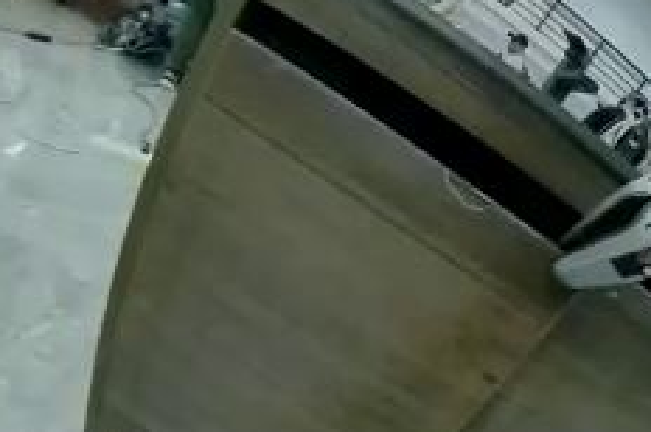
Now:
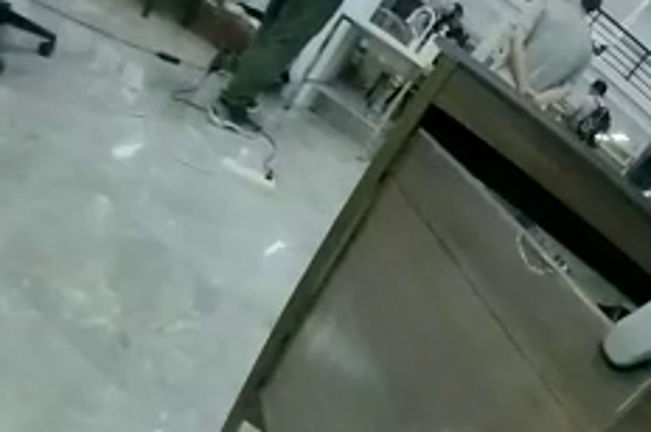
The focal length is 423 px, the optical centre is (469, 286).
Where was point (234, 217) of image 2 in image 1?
[105, 199]
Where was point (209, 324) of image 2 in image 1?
[74, 323]
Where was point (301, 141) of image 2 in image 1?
hidden
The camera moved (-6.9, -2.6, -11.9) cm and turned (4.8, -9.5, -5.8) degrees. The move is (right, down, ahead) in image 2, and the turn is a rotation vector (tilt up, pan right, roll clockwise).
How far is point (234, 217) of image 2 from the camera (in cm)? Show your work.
In image 1: (105, 199)
Lens distortion: too large to triangulate
Depth ≈ 129.4 cm
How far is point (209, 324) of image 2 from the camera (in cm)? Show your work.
In image 1: (74, 323)
Lens distortion: too large to triangulate
Depth ≈ 90.4 cm
